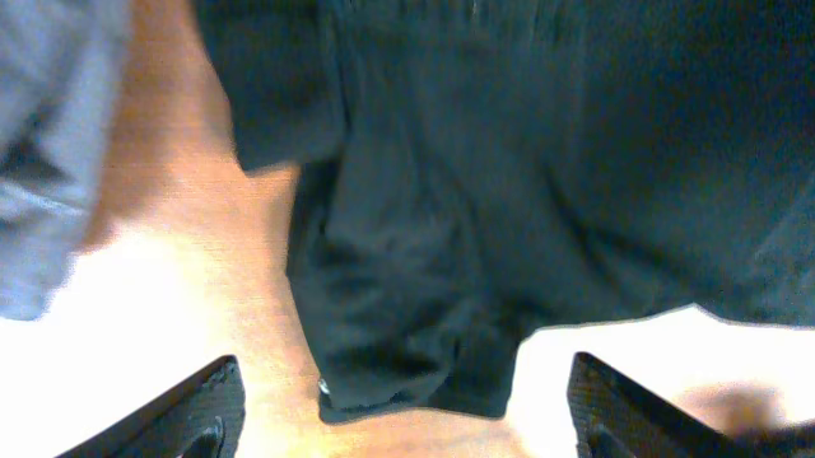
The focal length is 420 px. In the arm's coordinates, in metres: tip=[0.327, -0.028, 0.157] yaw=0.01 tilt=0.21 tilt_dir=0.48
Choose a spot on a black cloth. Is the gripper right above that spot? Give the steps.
Black cloth: pixel (550, 146)
Spot straight below the gripper: (354, 190)
Error right in the picture: about 0.129 m
Error up in the picture: about 0.021 m
Picture right, in the arm's axes = (cos(yaw), sin(yaw)) = (cos(0.01), sin(0.01)) = (1.000, 0.010)
Picture up, in the arm's axes = (-sin(yaw), cos(yaw)) = (-0.010, 1.000)
Move = error right * picture right + error up * picture up = 0.129 * (1.000, 0.010) + 0.021 * (-0.010, 1.000) = (0.129, 0.022) m
New position = tip + move = (0.327, -0.028) + (0.129, 0.022) = (0.456, -0.006) m
Distance to move = sqrt(0.129^2 + 0.022^2) = 0.131 m
Lined up (within 0.02 m)? 0.131 >= 0.02, so no
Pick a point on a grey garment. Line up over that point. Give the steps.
Grey garment: pixel (64, 36)
Spot straight below the gripper: (354, 190)
Error right in the picture: about -0.120 m
Error up in the picture: about 0.079 m
Picture right, in the arm's axes = (cos(yaw), sin(yaw)) = (cos(0.01), sin(0.01)) = (1.000, 0.010)
Picture up, in the arm's axes = (-sin(yaw), cos(yaw)) = (-0.010, 1.000)
Move = error right * picture right + error up * picture up = -0.120 * (1.000, 0.010) + 0.079 * (-0.010, 1.000) = (-0.121, 0.078) m
New position = tip + move = (0.327, -0.028) + (-0.121, 0.078) = (0.206, 0.050) m
Distance to move = sqrt((-0.121)^2 + 0.078^2) = 0.144 m
Lined up already (within 0.02 m)? 0.144 >= 0.02, so no
